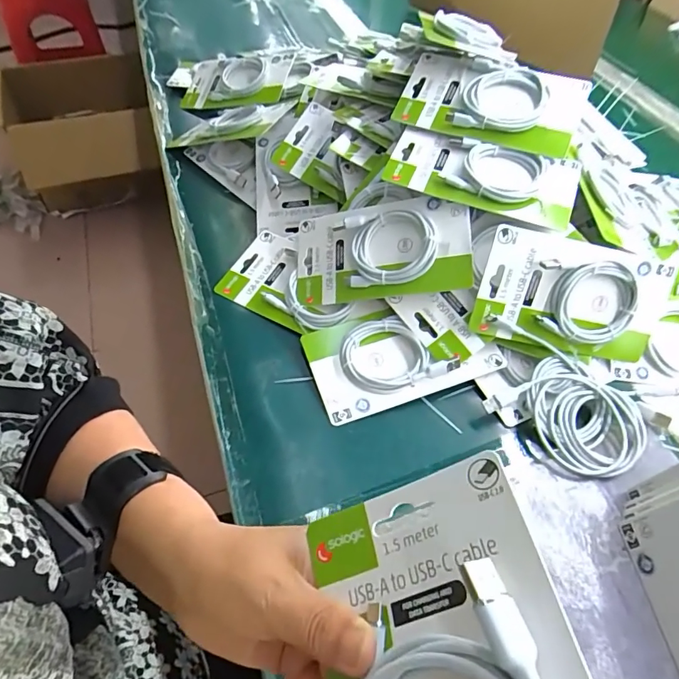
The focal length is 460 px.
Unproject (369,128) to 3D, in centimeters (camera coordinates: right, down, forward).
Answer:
(3.4, -24.3, 53.2)

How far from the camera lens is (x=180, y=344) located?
177.2cm

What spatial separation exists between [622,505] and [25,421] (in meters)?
0.45

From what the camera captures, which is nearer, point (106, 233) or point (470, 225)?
point (470, 225)

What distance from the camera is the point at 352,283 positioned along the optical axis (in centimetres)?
46.5

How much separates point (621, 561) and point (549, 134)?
386mm

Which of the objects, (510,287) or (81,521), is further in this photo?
(510,287)

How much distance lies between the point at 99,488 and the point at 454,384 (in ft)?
1.00

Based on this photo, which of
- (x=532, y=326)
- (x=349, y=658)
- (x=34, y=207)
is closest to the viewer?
(x=349, y=658)

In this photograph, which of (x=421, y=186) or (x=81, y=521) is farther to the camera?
(x=421, y=186)

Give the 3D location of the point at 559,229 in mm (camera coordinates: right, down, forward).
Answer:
(202, -101, 425)

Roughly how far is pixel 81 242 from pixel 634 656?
1.84m

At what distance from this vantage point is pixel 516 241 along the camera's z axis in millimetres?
410

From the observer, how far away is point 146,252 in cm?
169.0

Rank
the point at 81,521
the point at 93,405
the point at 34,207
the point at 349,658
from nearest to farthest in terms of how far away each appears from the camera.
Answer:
the point at 349,658, the point at 81,521, the point at 93,405, the point at 34,207

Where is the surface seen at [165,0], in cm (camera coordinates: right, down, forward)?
(-45.5, -88.6, 121.1)

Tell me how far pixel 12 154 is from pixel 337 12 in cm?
118.1

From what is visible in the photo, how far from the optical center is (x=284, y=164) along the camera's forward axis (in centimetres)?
56.5

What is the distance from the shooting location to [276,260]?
0.52 meters

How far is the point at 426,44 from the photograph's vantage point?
1.732 feet

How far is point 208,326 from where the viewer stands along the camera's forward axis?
469 mm

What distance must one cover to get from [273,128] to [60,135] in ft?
4.38

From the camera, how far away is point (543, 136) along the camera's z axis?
45.6 cm
